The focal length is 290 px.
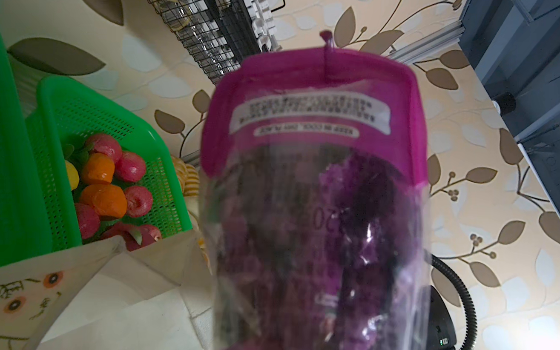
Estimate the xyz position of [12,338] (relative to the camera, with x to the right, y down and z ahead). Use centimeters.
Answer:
(-14.8, 8.7, 17.9)

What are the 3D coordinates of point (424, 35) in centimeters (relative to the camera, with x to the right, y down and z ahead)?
(42.2, -37.7, 80.0)

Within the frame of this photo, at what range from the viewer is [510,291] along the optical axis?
0.624 metres

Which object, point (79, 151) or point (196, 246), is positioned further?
point (79, 151)

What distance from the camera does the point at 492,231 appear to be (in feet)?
2.203

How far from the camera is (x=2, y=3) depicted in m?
0.462

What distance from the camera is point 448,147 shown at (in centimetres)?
75.5

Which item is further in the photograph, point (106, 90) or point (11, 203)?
point (106, 90)

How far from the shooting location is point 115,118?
0.613 metres

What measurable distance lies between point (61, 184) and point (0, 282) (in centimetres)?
23.6

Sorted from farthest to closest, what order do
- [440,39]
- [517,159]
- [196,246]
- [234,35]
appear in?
[440,39], [517,159], [234,35], [196,246]

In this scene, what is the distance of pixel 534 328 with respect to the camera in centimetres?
59.0

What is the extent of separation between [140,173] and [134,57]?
20.8cm

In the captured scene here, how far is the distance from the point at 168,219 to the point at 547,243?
0.935 metres

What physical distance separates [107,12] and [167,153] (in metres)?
0.266

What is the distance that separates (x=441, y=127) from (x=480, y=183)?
183 millimetres

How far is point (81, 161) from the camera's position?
1.846ft

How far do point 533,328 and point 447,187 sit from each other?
1.271 ft

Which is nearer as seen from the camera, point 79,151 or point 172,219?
point 79,151

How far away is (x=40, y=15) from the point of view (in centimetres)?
48.9

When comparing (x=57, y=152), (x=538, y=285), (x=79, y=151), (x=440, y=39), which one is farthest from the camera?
(x=440, y=39)

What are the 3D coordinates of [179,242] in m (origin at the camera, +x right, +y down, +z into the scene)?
(-0.092, 0.061, 0.284)

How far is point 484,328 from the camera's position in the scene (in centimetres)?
61.9
